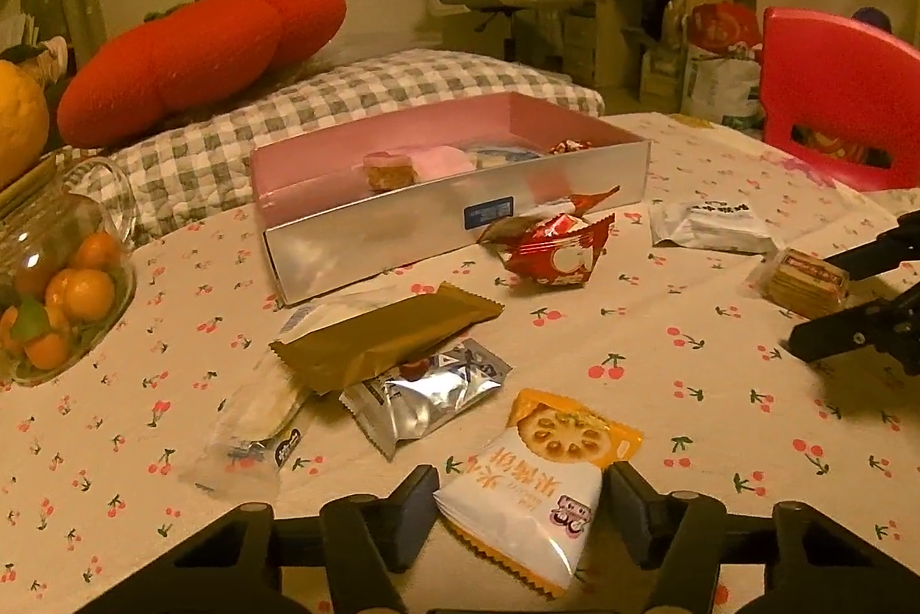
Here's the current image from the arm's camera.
Prompt: Between the claim that the gold bar is further left than the orange-and-white cracker packet at 543,485 and the claim that the orange-and-white cracker packet at 543,485 is further left than the gold bar, which is mistaken, the second claim or the first claim?
Options: the first claim | the second claim
Response: the second claim

Prompt: Rotate this image 180 degrees: would the gold bar then appear higher than the orange-and-white cracker packet at 543,485?
Options: no | yes
Response: no

Prompt: Listing the orange-and-white cracker packet at 543,485 and the gold bar by position from left to right, someone accidentally reversed the order. Which ended up first, the orange-and-white cracker packet at 543,485 or the gold bar?
Options: the orange-and-white cracker packet | the gold bar
Response: the orange-and-white cracker packet

